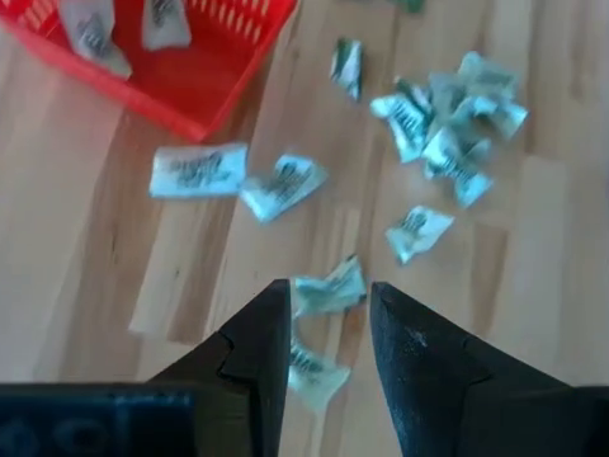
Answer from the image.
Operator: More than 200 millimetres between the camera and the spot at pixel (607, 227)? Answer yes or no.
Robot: Yes
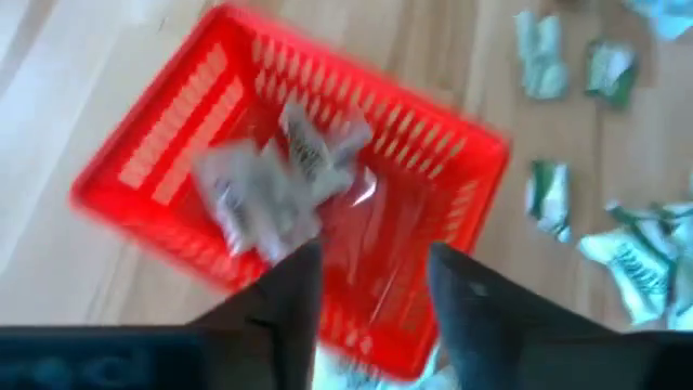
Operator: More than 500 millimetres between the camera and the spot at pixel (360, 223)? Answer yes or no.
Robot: No
